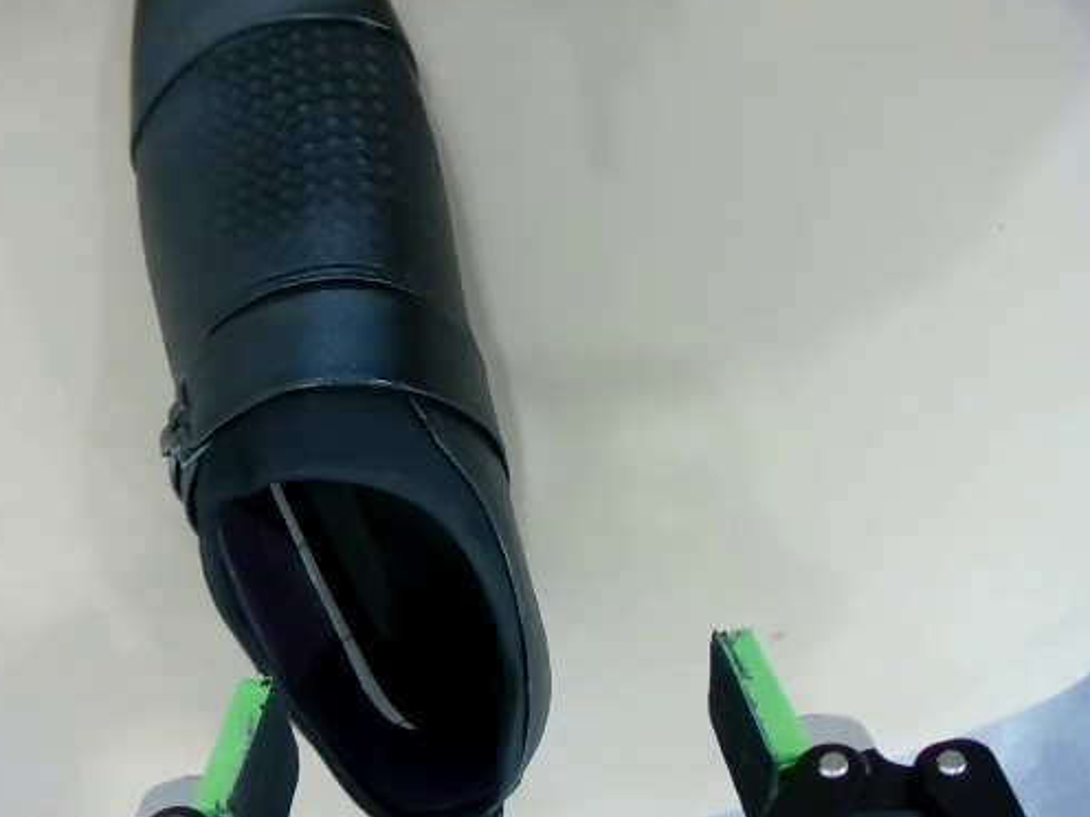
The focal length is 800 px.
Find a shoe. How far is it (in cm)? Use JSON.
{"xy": [337, 460], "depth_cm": 14.4}
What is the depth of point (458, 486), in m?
0.158
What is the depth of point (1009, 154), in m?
0.233
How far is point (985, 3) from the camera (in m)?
0.219
